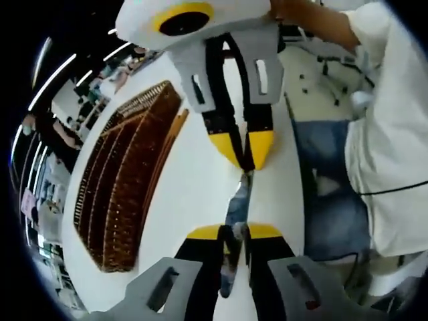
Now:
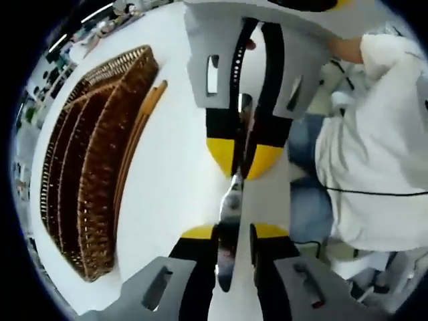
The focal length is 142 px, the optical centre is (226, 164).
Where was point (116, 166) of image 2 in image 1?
[146, 180]
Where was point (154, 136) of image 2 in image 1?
[179, 154]
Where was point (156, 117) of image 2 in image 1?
[180, 139]
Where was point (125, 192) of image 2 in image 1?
[153, 201]
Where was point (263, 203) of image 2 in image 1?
[274, 205]
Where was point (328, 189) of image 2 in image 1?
[362, 195]
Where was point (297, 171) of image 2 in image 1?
[332, 184]
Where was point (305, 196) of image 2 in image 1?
[339, 208]
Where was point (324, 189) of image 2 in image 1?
[359, 196]
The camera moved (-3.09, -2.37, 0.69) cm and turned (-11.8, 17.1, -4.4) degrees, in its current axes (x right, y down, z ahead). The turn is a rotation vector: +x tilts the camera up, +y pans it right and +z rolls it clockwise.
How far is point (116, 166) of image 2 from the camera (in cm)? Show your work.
Match in image 1: (146, 180)
Lens distortion: too large to triangulate
Depth by eye ≈ 13.2 cm
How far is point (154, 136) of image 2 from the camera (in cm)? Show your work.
Match in image 1: (179, 154)
Lens distortion: too large to triangulate
Depth by eye ≈ 14.7 cm
